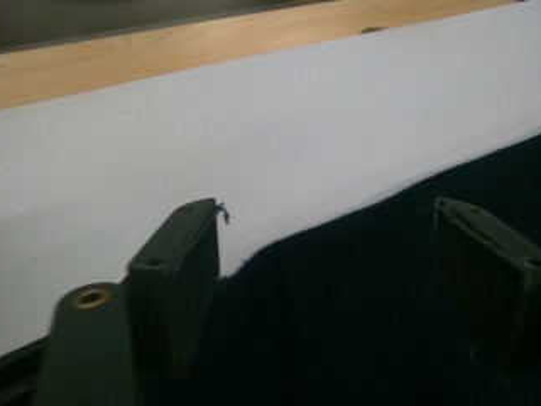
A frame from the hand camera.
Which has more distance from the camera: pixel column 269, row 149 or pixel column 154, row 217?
pixel column 269, row 149
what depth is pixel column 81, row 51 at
0.318 m
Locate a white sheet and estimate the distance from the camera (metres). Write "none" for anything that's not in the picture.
column 267, row 127, 0.252 m
